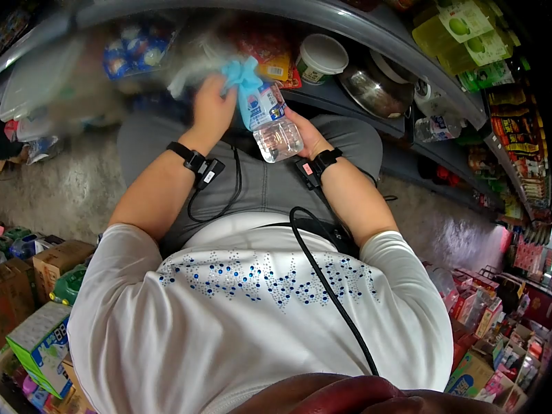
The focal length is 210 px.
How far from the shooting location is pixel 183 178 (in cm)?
36.3

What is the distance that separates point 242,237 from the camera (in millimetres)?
337

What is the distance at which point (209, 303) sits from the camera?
7.21 inches

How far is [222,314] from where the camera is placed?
178 millimetres

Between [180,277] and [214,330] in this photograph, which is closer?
[214,330]

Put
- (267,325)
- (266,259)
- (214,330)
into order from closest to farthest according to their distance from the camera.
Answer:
1. (214,330)
2. (267,325)
3. (266,259)

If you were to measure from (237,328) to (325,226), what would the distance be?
0.319 metres

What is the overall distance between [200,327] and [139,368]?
0.240ft

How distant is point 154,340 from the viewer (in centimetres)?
13.3

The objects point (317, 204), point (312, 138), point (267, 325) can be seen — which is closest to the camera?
point (267, 325)

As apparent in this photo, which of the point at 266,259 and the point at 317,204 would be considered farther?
the point at 317,204

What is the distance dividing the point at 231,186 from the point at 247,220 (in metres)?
0.095

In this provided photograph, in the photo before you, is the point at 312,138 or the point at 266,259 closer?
the point at 266,259

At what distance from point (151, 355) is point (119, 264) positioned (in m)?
0.135

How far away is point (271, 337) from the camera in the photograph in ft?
0.568

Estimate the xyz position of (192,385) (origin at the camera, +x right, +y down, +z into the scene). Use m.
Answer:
(-0.065, 0.145, 0.116)

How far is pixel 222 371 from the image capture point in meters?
0.132

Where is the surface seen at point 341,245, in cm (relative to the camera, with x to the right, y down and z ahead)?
(13.7, 7.8, 42.5)

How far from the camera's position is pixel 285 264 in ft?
0.880

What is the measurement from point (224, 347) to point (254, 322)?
0.040m

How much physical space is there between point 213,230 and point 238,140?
0.751ft

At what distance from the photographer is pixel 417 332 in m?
0.165

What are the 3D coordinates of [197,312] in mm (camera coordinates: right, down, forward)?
(-72, 98, 170)
